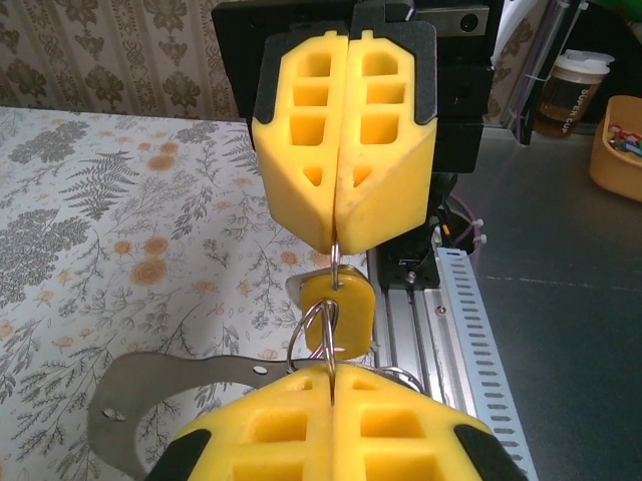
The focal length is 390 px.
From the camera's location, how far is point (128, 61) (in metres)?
0.684

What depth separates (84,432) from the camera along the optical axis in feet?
1.075

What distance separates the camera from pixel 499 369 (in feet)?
1.295

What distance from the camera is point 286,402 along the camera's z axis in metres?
0.073

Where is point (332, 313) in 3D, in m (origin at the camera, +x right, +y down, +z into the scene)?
(0.002, 0.020, 0.111)

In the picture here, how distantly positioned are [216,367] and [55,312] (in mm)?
186

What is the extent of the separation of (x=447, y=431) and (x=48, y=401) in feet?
1.319

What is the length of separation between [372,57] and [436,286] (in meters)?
0.382

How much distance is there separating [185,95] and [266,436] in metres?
0.765

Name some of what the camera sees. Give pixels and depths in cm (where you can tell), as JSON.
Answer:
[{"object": "yellow-headed key", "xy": [338, 301], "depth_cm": 11.0}, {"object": "keyring", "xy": [319, 326]}]

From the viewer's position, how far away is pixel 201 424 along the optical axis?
2.61 inches

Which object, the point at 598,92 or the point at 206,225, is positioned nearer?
the point at 206,225

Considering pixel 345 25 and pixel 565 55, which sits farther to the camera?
pixel 565 55

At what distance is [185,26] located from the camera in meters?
0.639

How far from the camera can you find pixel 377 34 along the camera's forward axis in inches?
4.58

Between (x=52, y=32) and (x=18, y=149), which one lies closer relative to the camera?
(x=18, y=149)

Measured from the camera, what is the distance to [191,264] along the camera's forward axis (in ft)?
1.518

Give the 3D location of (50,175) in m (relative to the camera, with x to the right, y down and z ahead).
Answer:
(-0.395, -0.094, 0.558)
